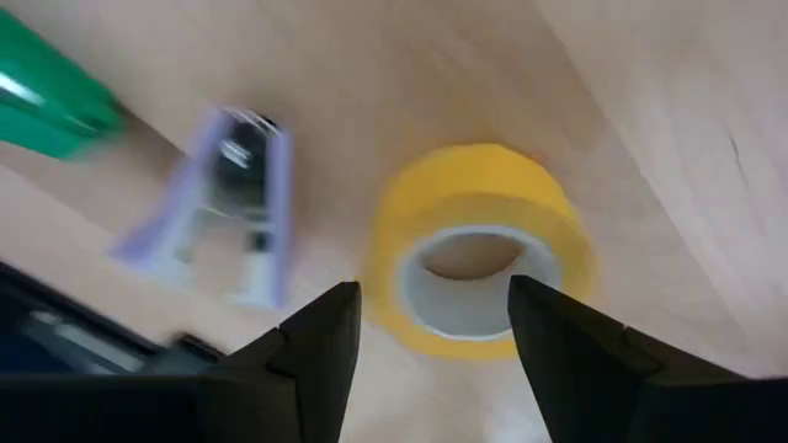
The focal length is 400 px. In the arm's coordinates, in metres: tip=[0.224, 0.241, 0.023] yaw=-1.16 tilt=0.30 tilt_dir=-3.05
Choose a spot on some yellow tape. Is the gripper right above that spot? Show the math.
Yellow tape: at (474, 186)
Going straight down, the gripper lands at: (435, 238)
Gap right in the image ≈ 0.008 m
Gap up in the image ≈ 0.030 m
Image right, in the arm's axes = (cos(yaw), sin(yaw)) = (cos(-1.16), sin(-1.16)) = (0.399, -0.917)
Image up, in the arm's axes = (-sin(yaw), cos(yaw)) = (0.917, 0.399)
Move = gap right · image right + gap up · image up = 0.008 · (0.399, -0.917) + 0.030 · (0.917, 0.399) = (0.031, 0.005) m
Goal = tip + move = (0.224, 0.241) + (0.031, 0.005) = (0.255, 0.246) m
Length of the move = √(0.031² + 0.005²) = 0.031 m
Lined up (within 0.02 m)? 0.031 ≥ 0.02, so no
